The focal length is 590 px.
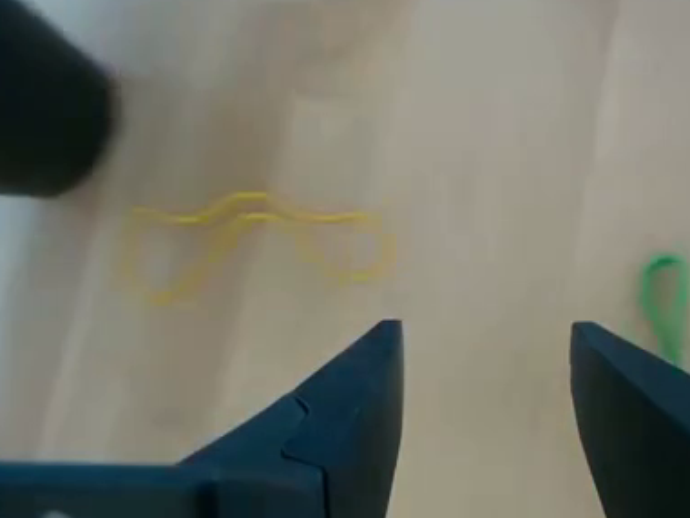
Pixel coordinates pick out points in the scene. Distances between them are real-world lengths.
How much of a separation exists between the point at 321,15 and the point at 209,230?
118 mm

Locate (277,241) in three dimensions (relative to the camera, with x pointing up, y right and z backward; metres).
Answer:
(0.008, -0.030, -0.276)

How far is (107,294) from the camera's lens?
1.017 feet

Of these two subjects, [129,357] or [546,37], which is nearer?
[546,37]

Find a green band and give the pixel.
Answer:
(665, 299)

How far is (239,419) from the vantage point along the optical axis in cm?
27.1

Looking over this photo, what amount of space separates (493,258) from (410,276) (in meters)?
0.036

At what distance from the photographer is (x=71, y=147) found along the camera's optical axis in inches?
11.78

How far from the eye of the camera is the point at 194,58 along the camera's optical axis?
310 mm

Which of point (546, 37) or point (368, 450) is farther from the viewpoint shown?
point (546, 37)

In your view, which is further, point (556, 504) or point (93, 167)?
point (93, 167)

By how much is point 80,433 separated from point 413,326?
0.579 feet

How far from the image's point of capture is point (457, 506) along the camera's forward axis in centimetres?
22.8

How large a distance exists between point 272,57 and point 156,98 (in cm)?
6.8

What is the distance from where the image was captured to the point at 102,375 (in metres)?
0.304

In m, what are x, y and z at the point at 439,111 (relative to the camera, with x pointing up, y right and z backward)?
(0.065, 0.042, -0.254)

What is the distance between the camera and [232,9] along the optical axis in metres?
0.306

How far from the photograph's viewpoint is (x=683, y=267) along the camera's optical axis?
20.7 centimetres

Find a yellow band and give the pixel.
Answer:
[250,196]
